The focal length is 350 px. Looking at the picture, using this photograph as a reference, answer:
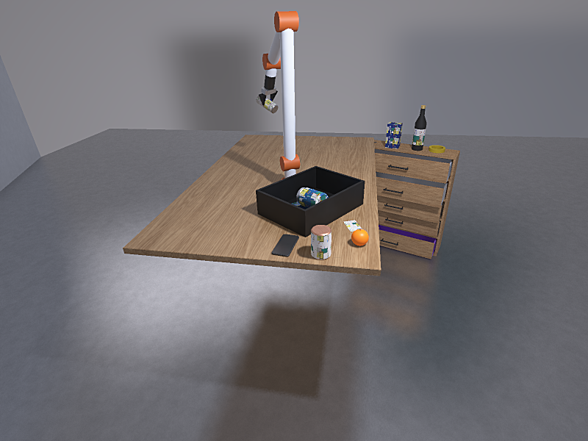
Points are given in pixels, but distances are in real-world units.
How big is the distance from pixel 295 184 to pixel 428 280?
134.3cm

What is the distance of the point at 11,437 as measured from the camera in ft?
5.190

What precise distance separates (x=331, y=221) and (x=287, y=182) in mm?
305

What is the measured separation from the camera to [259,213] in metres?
1.585

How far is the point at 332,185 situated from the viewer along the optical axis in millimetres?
1737

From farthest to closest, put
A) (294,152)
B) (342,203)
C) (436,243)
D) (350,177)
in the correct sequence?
(436,243) → (294,152) → (350,177) → (342,203)

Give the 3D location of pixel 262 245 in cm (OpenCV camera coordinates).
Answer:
(-12.5, 9.9, 136.8)

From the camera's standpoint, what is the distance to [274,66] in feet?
5.933

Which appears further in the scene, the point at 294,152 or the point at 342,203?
the point at 294,152

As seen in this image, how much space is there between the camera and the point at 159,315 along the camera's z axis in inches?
87.70

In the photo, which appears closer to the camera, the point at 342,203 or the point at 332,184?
the point at 342,203

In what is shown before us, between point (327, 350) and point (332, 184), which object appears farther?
point (327, 350)

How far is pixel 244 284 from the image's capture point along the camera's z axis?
246.9cm

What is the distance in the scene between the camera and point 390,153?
260.4cm

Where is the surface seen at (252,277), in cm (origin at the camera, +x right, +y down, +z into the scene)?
(-30.2, 41.4, 253.8)

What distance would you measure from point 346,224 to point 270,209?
0.336 m

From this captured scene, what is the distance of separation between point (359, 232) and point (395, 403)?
93.0cm

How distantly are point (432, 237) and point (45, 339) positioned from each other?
2.657m

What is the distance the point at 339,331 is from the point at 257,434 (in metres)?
0.733

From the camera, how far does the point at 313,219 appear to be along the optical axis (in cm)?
141.0

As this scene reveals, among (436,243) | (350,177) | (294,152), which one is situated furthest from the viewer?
(436,243)

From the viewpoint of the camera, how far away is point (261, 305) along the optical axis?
2282mm

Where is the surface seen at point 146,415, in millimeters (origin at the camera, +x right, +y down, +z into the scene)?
(-698, 925, 1653)
